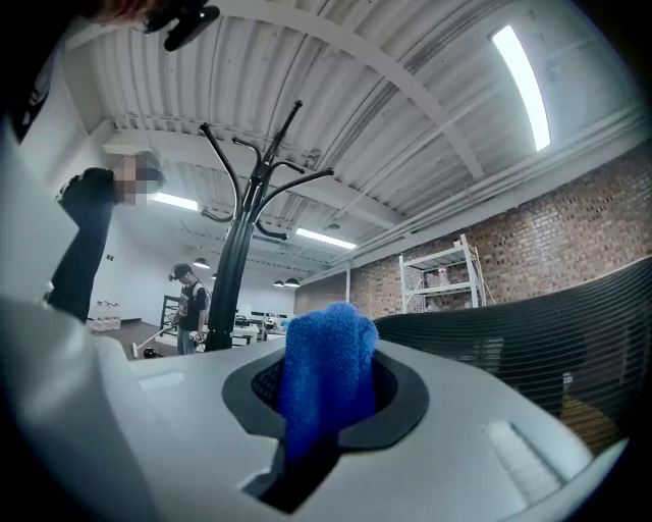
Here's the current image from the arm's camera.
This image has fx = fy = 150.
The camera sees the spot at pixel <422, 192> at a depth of 89.6 in.
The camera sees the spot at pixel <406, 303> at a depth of 81.9 in.
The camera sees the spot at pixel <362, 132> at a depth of 58.4 in.
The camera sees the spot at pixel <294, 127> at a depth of 58.2 in.
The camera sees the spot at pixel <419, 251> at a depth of 107.9 in.
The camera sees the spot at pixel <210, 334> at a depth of 9.5 in.
